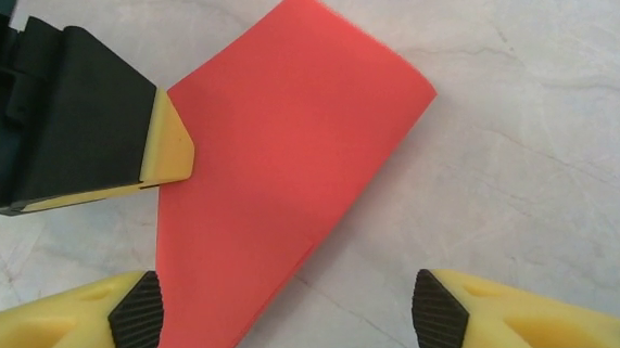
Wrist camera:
How far must I translate sideways so my jaws align with the creased red sheet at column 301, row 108?
=> right: 8 mm
What forward distance along the approach axis separates the fingertips from the creased red sheet?
A) 55 mm
B) 119 mm
=> B
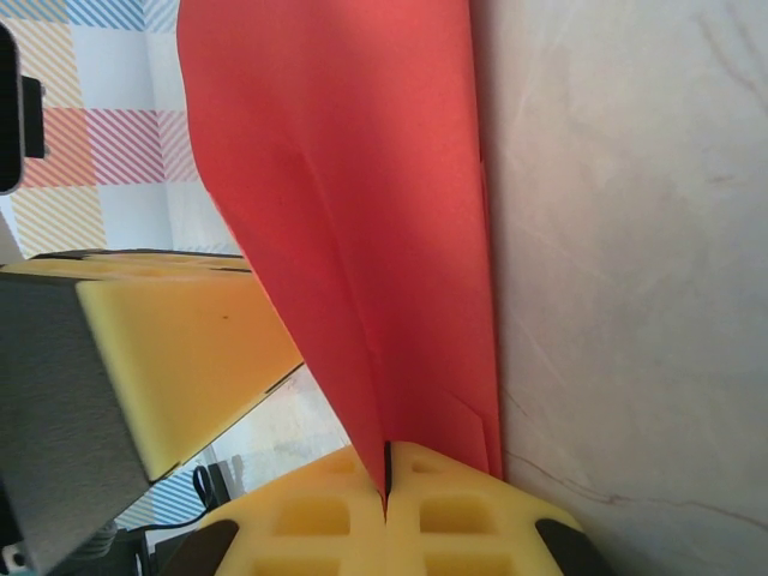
How far must I translate sideways so my jaws align with the paper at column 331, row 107?
=> left: 10 mm
What forward distance along the approach axis separates the fingertips from the paper?
=> 20 mm
